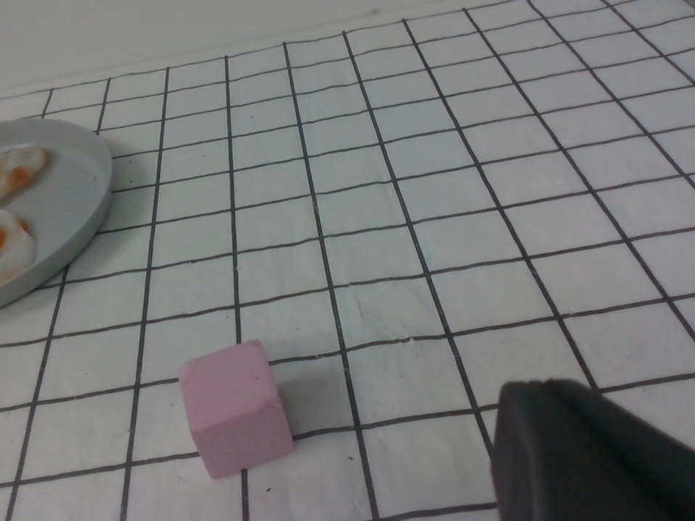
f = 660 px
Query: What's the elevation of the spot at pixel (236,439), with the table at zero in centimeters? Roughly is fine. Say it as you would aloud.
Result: Two centimetres.
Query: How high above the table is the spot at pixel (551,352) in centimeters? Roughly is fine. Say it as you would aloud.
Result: Zero centimetres.
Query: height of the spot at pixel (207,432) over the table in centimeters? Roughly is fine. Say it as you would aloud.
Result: Three centimetres.
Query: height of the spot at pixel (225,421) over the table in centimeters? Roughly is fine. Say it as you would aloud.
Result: Three centimetres.
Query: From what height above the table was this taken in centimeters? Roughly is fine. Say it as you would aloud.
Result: Twenty-three centimetres.
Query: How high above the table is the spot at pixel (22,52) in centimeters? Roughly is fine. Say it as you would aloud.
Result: Two centimetres.
